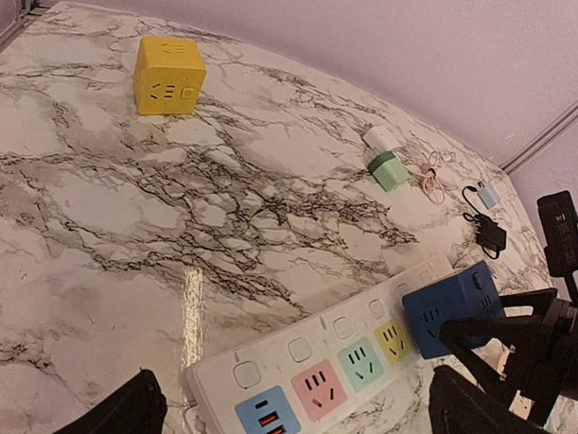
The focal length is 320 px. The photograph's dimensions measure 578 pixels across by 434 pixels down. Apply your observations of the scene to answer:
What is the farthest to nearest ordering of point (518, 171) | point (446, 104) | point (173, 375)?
point (518, 171) → point (446, 104) → point (173, 375)

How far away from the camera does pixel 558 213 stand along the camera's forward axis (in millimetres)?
147

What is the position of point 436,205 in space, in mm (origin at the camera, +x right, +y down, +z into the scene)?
(224, -18, 451)

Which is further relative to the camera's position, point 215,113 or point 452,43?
point 452,43

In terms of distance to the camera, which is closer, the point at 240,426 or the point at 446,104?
the point at 240,426

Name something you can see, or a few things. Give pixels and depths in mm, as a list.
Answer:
- white power strip [306, 374]: 193 mm

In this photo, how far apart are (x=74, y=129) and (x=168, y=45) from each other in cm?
12.1

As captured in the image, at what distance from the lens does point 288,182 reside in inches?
12.82

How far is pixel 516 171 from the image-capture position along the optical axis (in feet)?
2.569

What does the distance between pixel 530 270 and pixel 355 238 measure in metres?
0.486

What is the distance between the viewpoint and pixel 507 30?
45.9cm

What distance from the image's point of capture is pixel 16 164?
19.7 centimetres

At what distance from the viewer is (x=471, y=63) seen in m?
0.533

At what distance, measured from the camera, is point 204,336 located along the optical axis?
0.680ft

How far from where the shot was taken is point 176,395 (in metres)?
0.176

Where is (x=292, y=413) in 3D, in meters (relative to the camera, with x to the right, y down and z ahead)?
(0.002, 0.123, 0.174)

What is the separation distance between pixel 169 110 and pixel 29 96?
0.503 feet

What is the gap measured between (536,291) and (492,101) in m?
0.599
